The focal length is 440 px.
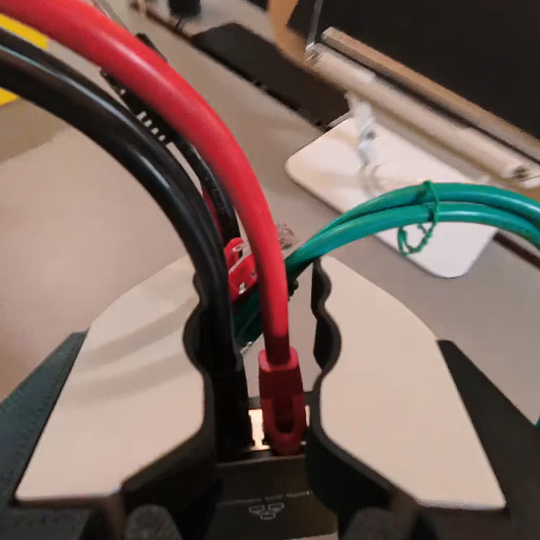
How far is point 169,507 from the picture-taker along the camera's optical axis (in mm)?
70

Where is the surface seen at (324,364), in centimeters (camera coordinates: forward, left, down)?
(10.8, -1.3, 2.4)

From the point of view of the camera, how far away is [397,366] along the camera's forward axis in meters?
0.087

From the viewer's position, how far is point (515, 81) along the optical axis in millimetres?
318

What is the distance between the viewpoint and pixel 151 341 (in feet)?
0.300

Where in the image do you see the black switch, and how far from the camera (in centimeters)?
(265, 495), 12.7 centimeters

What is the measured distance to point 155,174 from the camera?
85 mm

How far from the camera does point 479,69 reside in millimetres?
327

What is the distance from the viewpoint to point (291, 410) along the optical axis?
0.118m

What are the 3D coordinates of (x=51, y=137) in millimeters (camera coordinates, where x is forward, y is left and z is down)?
(465, 233, -139)

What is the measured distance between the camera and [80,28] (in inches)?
2.58
